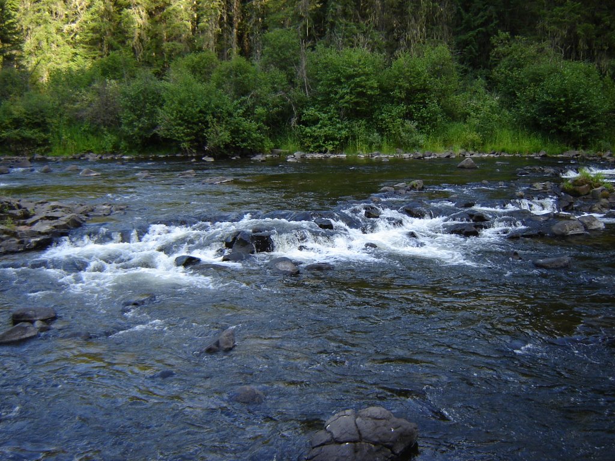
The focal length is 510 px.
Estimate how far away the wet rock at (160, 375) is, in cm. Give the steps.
Endpoints: (149, 377), (175, 373)
True size: about 33.1 cm
Size in pixels = sqrt((175 - 149)^2 + (377 - 373)^2) = 26 px
Distance from the camera = focal length * true size / size in pixels = 510 * 33.1 / 26 = 649.3 cm
